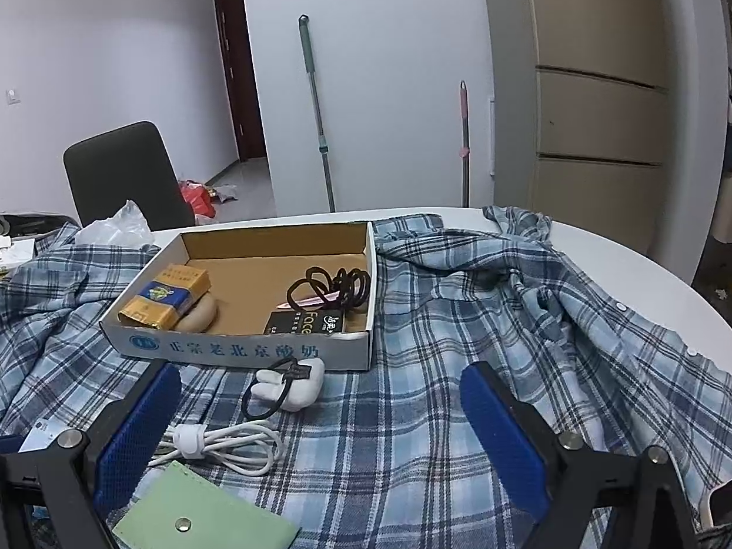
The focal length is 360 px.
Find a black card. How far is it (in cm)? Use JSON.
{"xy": [284, 321], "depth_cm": 29.6}
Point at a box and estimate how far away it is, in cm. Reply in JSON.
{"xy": [251, 265], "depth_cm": 42.3}
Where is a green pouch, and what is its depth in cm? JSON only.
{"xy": [219, 547], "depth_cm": 14.5}
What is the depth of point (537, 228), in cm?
40.9
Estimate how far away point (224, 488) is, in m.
0.188
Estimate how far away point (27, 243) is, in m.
0.494
